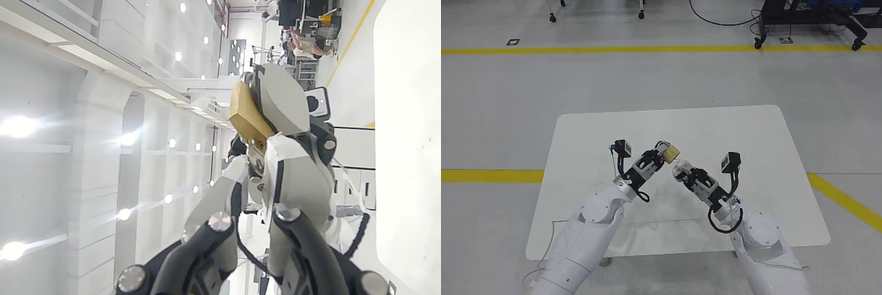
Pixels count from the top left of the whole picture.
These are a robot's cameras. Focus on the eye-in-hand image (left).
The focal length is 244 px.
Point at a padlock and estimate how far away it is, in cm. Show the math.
Location: (244, 116)
Edges: (235, 127), (259, 112)
Span in the image = sqrt((259 - 235)^2 + (127 - 112)^2) = 28 px
Physical span ≈ 1.8 cm
Distance from the camera = focal length * physical span / span in the image = 244 * 1.8 / 28 = 15.7 cm
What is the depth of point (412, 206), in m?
0.41
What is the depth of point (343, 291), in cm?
6.2
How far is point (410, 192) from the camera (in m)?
0.42
